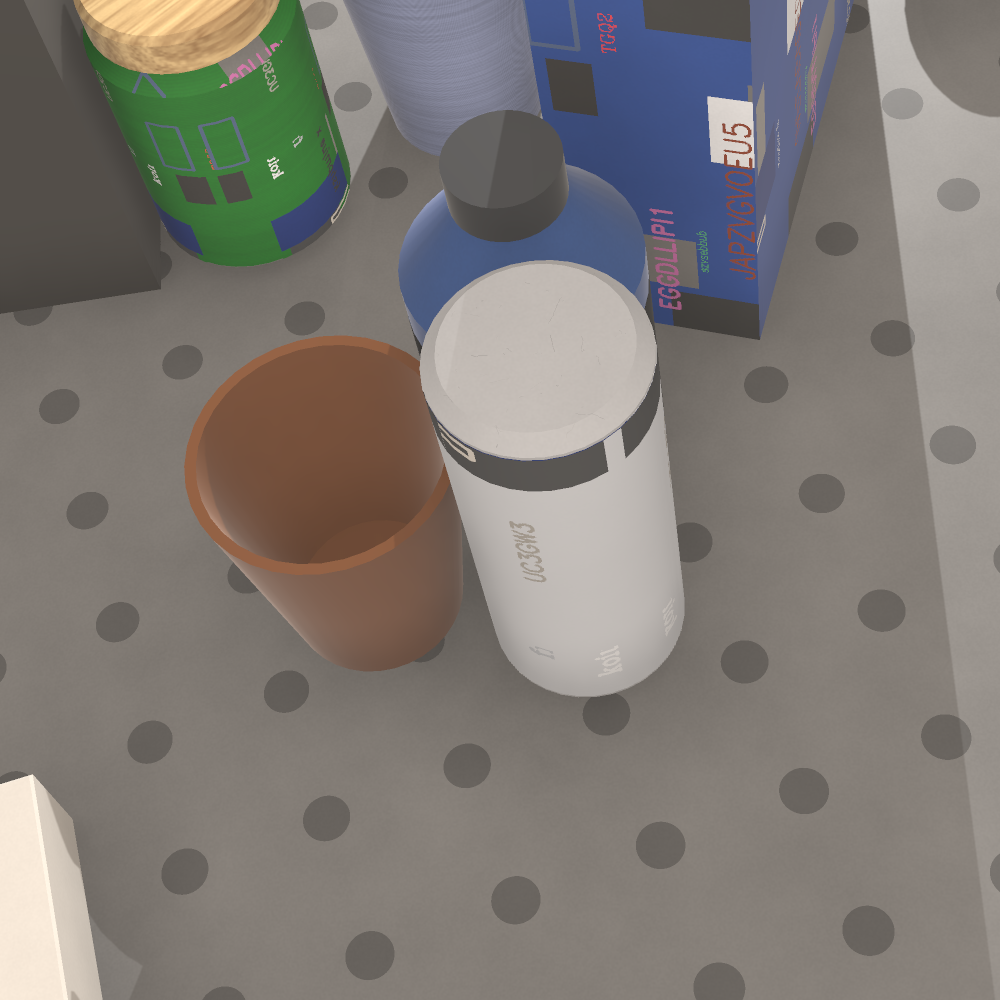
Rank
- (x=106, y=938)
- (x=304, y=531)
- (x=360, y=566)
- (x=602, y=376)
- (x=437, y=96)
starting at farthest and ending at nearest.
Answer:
(x=437, y=96)
(x=304, y=531)
(x=106, y=938)
(x=360, y=566)
(x=602, y=376)

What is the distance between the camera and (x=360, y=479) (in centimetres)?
55.4

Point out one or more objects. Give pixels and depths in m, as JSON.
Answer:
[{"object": "cup", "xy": [334, 492], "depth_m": 0.556}]

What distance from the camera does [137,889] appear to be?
1.726ft

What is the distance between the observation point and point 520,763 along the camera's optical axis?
20.85 inches

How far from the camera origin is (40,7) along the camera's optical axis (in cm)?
53.2

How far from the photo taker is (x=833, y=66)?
0.630 meters

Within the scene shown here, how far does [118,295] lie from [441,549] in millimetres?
181

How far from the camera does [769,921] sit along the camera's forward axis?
1.638 ft

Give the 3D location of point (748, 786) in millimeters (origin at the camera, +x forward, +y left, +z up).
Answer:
(518, -66, -76)

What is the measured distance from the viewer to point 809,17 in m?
0.561

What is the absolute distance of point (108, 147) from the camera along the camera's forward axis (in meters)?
0.585

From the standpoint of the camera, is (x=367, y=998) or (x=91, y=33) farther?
(x=91, y=33)

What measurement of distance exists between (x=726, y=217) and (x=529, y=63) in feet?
0.358

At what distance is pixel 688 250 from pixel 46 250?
19.9 cm

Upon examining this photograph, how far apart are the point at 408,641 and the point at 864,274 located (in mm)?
182

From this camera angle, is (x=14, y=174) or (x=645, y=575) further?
(x=14, y=174)

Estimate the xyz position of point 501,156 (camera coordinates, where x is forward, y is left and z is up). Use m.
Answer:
(0.468, 0.000, 0.082)
